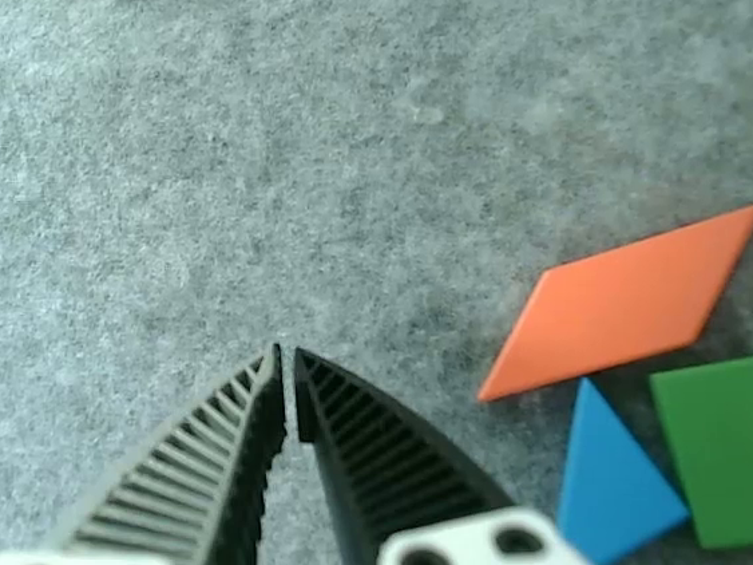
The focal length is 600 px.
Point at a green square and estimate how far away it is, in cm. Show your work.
Location: (721, 443)
Endpoints: (709, 364), (709, 548)
Size in pixels = 548 - 364 = 184 px
Actual size ≈ 3.6 cm
Distance = focal length · actual size / size in pixels = 600 · 3.6 / 184 = 11.7 cm
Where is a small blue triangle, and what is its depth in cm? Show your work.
Location: (610, 478)
Endpoints: (558, 509), (640, 445)
Size in pixels = √((640 - 558)² + (509 - 445)²) = 104 px
Actual size ≈ 2.1 cm
Distance = focal length · actual size / size in pixels = 600 · 2.1 / 104 = 12.1 cm
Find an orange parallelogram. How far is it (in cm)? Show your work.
Location: (630, 300)
Endpoints: (604, 252), (638, 359)
Size in pixels = √((638 - 604)² + (359 - 252)²) = 112 px
Actual size ≈ 2.5 cm
Distance = focal length · actual size / size in pixels = 600 · 2.5 / 112 = 13.4 cm
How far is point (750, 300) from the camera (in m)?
0.141
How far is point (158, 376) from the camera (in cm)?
18.0
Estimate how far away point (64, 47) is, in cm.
22.4
